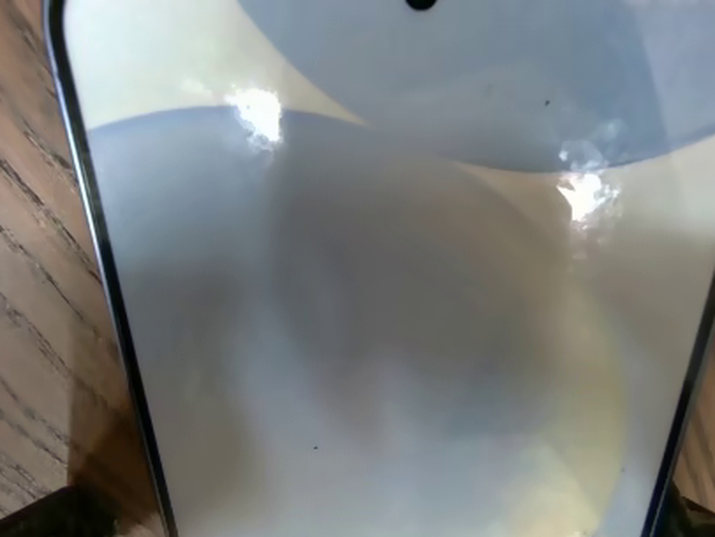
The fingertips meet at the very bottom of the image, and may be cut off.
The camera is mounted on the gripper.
Input: I need the offset from my fingertips to the phone seen at (411, 353) along my own left/right, up/down and forward/back axes.
A. 0.6 cm right / 3.2 cm down / 0.0 cm back B. 0.6 cm right / 3.2 cm up / 0.0 cm back
Output: B.
